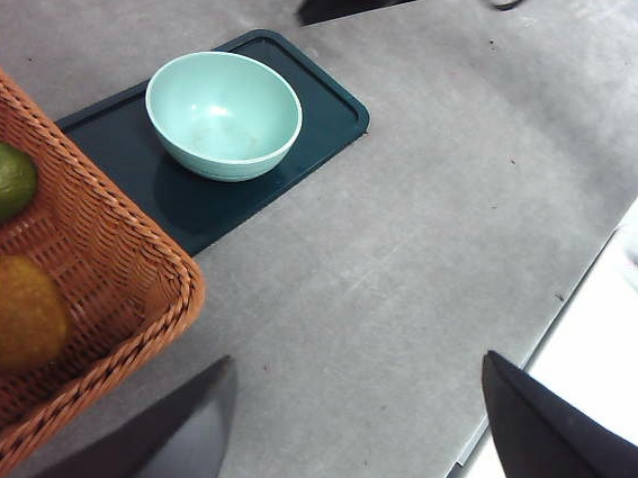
How far forward is the bowl located at (224, 115), measured from the fingertips along where the gripper points?
[A] 0.24 metres
[B] 0.38 metres
[C] 0.59 metres
-> [B] 0.38 metres
How far sideways must you move the gripper to be aligned with the bowl located at (224, 115)?
[A] right by 0.13 metres
[B] left by 0.13 metres
-> [B] left by 0.13 metres
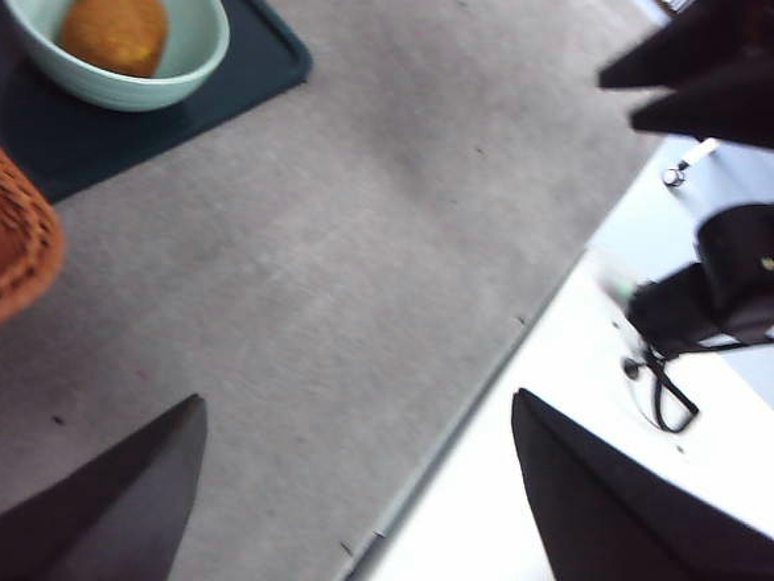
How far forward is the brown fruit located at (114, 27), measured from the fingertips along where the gripper points?
[A] 0.27 metres
[B] 0.09 metres
[C] 0.15 metres
-> [A] 0.27 metres
How far sideways must you move the gripper to be aligned with the teal bowl located at (200, 66)?
[A] right by 0.10 metres
[B] left by 0.10 metres
-> [B] left by 0.10 metres
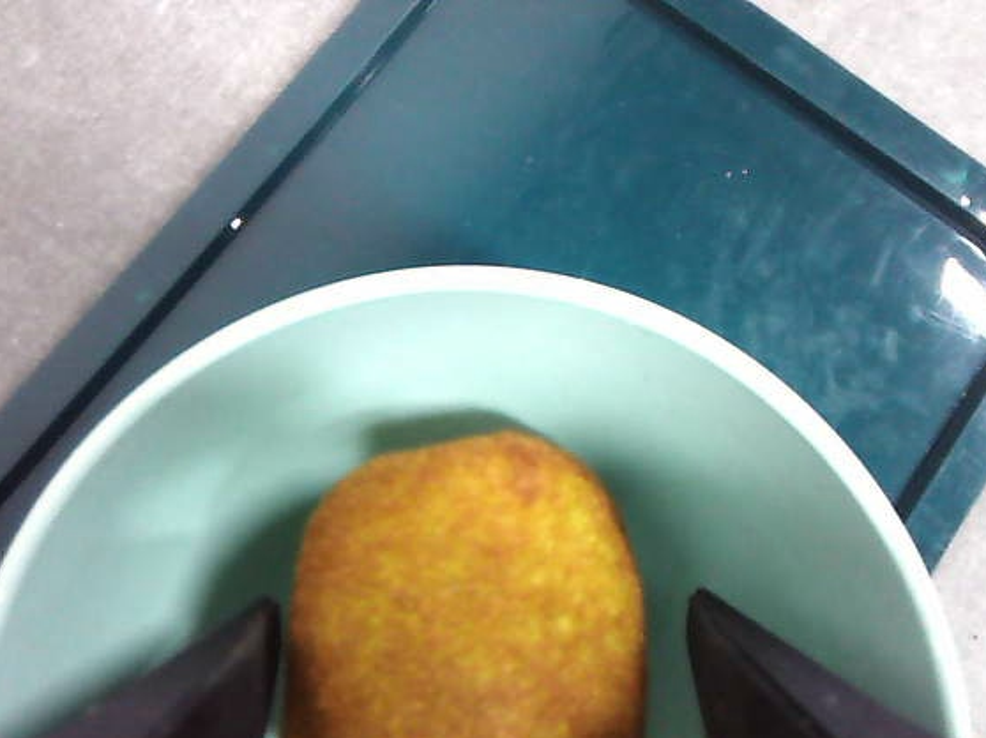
How far sideways must you move the gripper to be aligned with the teal-green bowl located at (175, 459)?
[A] left by 0.04 metres
[B] right by 0.04 metres
-> [A] left by 0.04 metres
